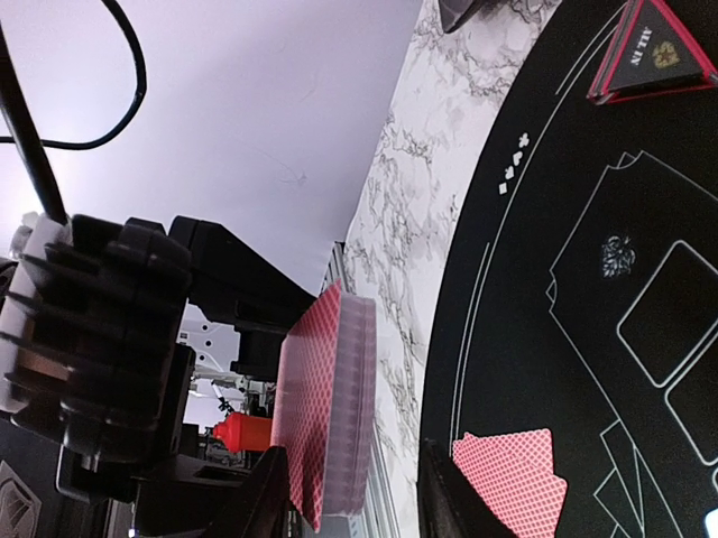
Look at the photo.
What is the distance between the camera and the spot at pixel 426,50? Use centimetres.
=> The photo places the spot at pixel 426,50 at a depth of 37 centimetres.
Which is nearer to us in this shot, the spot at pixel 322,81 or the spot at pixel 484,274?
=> Between the spot at pixel 322,81 and the spot at pixel 484,274, the lens is nearest to the spot at pixel 484,274.
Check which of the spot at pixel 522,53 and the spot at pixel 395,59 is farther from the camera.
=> Comparing how far the spot at pixel 522,53 and the spot at pixel 395,59 are from the camera, the farther is the spot at pixel 395,59.
